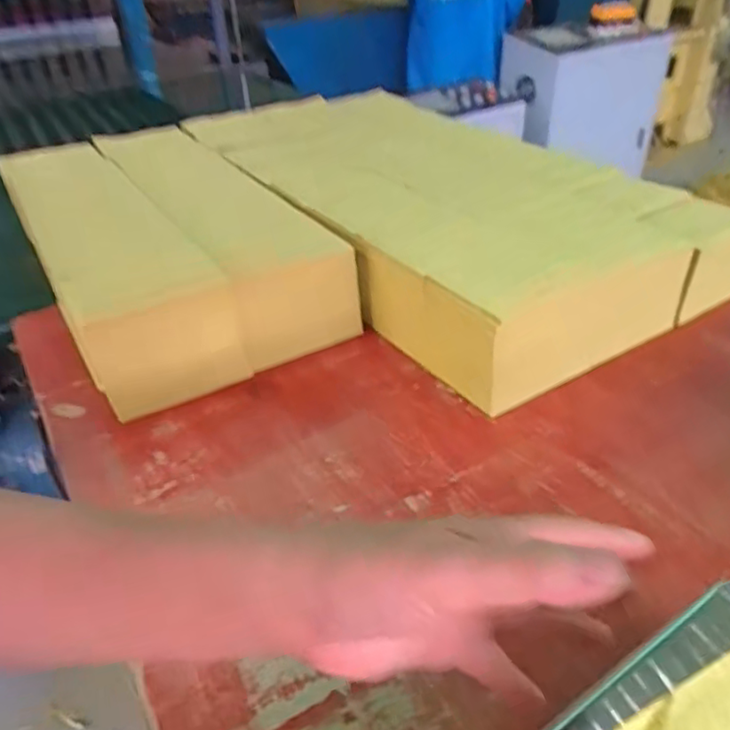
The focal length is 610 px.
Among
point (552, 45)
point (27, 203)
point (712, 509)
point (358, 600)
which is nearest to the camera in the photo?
point (358, 600)

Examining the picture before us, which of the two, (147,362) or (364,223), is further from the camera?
(364,223)

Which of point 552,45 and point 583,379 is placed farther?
point 552,45

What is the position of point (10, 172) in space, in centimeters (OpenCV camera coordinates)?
(-60.0, -32.5, 103.5)

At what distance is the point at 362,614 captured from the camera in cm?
22.8

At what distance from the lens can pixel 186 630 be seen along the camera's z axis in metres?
0.260

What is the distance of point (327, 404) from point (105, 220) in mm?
717

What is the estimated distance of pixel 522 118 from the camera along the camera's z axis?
2444mm

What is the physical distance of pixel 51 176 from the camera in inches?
42.59

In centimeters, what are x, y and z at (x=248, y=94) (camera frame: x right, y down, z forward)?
(-44.1, -102.1, 231.0)

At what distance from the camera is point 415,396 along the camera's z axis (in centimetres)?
69.2

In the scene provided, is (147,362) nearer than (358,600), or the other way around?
(358,600)

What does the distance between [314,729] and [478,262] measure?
0.486 metres

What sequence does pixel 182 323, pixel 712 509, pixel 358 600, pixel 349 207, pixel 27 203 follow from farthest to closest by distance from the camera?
pixel 27 203 > pixel 349 207 > pixel 182 323 > pixel 712 509 > pixel 358 600

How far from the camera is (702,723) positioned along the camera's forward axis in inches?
7.68

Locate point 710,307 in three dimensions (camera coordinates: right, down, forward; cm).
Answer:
(47.2, -7.8, 83.6)

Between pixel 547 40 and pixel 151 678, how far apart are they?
105.01 inches

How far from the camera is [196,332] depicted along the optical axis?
0.704 meters

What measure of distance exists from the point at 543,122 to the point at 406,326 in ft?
6.661

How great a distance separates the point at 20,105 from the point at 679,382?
7.883ft

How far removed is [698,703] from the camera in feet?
0.655

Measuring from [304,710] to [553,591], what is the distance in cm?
28.9

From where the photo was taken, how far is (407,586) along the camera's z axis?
0.221 meters
